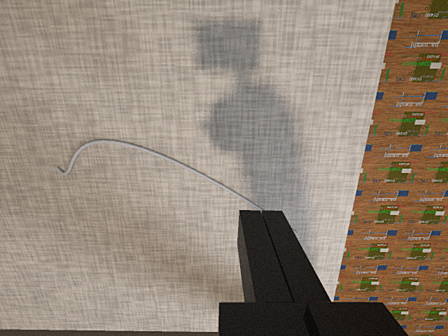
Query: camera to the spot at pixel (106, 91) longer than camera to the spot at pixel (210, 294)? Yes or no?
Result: no
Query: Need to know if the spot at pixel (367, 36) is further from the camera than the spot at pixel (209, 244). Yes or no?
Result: no
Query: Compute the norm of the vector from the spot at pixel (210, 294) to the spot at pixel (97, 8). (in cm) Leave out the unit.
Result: 41.6
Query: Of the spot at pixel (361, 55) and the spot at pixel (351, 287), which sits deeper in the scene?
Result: spot at pixel (351, 287)
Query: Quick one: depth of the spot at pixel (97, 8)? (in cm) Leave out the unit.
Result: 23.1
